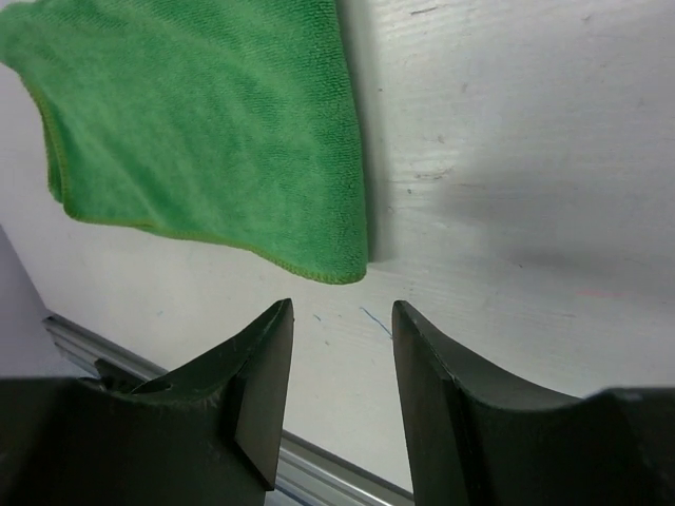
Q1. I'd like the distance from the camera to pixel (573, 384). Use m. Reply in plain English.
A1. The estimated depth of pixel (573, 384) from the camera is 0.171 meters.

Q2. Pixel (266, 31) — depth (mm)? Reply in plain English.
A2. The estimated depth of pixel (266, 31) from the camera is 165 millimeters.

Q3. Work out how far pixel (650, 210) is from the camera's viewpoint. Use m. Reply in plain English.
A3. Pixel (650, 210) is at a depth of 0.129 meters.

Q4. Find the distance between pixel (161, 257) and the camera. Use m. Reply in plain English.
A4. Pixel (161, 257) has a depth from the camera of 0.340 meters.

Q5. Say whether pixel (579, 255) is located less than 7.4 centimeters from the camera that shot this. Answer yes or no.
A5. No.

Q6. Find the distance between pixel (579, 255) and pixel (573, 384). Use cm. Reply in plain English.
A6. The actual distance between pixel (579, 255) and pixel (573, 384) is close to 5.9 centimeters.

